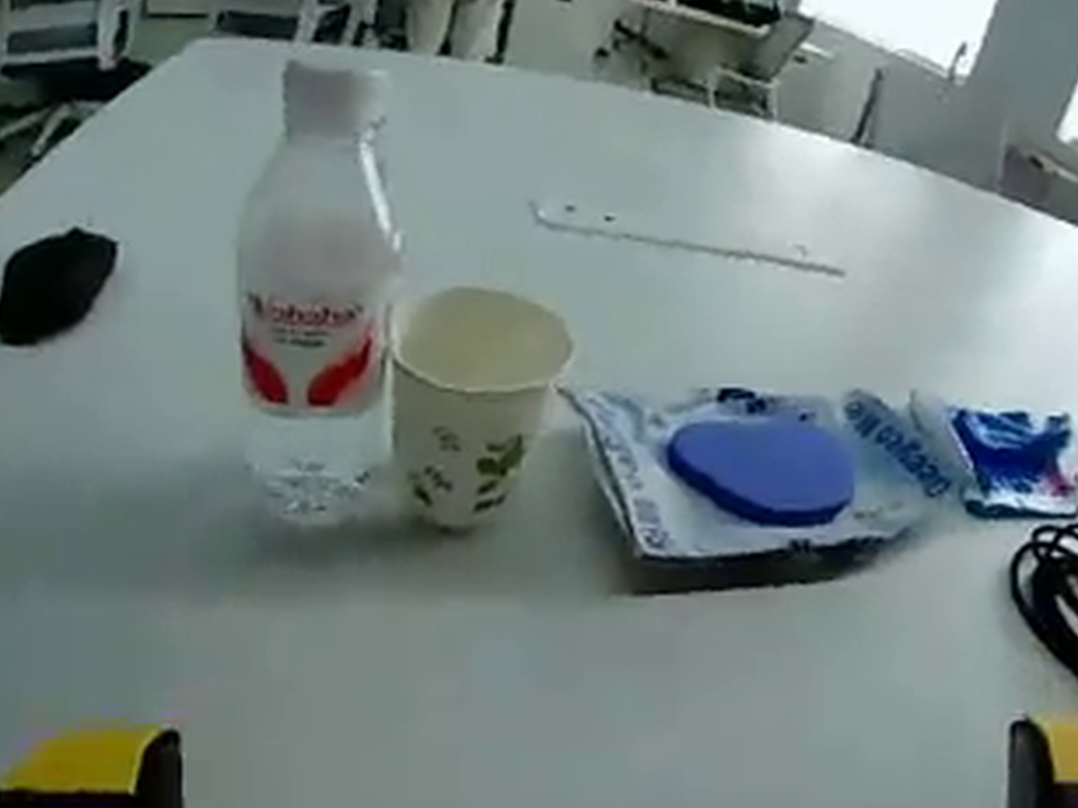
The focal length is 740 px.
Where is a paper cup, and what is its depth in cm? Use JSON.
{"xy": [481, 355], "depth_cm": 30.0}
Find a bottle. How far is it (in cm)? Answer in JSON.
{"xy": [316, 243], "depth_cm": 21.0}
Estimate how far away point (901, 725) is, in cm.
27.1
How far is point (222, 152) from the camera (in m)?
0.56
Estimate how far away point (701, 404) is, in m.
0.41
